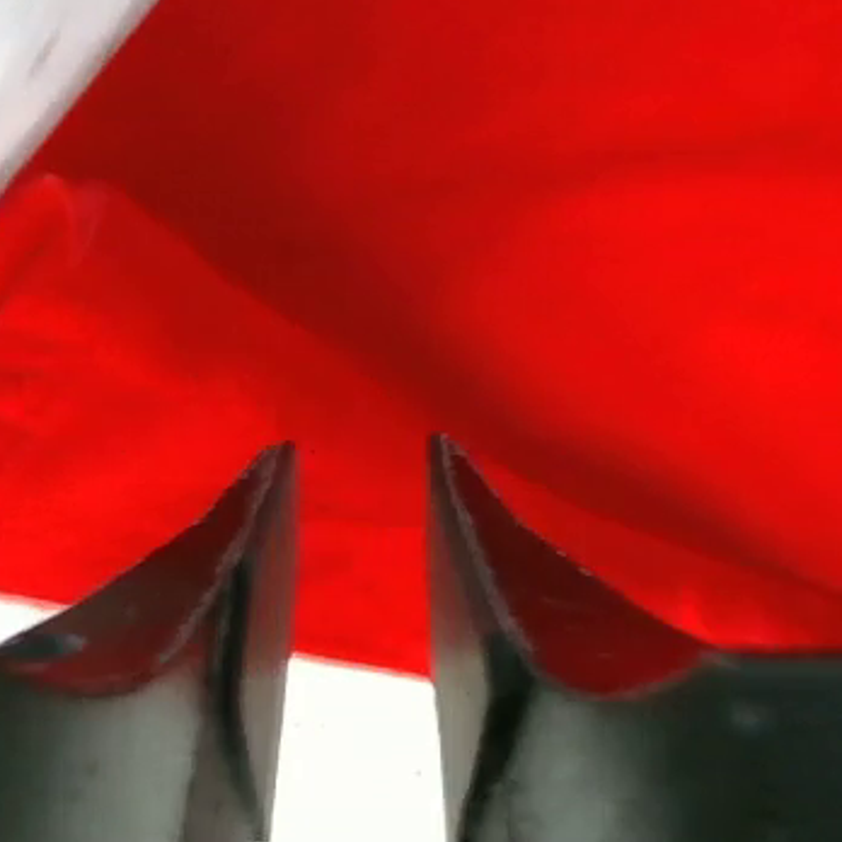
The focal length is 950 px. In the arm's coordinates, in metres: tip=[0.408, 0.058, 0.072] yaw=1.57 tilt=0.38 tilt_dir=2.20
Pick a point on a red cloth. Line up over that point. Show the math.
Red cloth: at (635, 127)
Spot straight below the gripper: (267, 256)
Gap right in the picture ≈ 0.081 m
Gap up in the picture ≈ 0.017 m
Picture right, in the arm's axes = (cos(yaw), sin(yaw)) = (cos(1.57), sin(1.57)) = (0.001, 1.000)
Picture up, in the arm's axes = (-sin(yaw), cos(yaw)) = (-1.000, 0.001)
Move = gap right × picture right + gap up × picture up = 0.081 × (0.001, 1.000) + 0.017 × (-1.000, 0.001) = (-0.017, 0.081) m
Goal = tip + move = (0.408, 0.058) + (-0.017, 0.081) = (0.391, 0.139) m
Length of the move = √((-0.017)² + 0.081²) = 0.083 m
Already lined up (within 0.02 m)? 0.083 ≥ 0.02, so no
